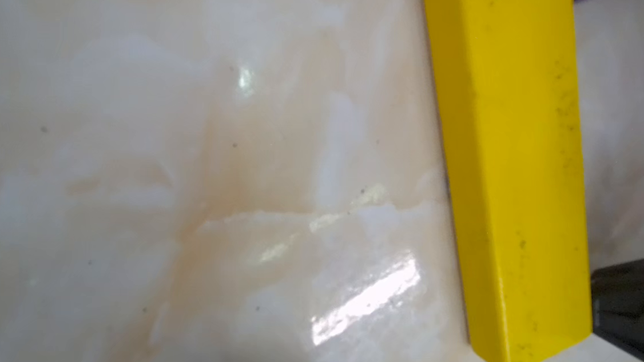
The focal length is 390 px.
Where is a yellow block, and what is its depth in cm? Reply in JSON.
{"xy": [499, 10], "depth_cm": 8.2}
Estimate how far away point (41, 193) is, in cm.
7.4
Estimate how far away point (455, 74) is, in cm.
8.6
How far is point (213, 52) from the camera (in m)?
0.079
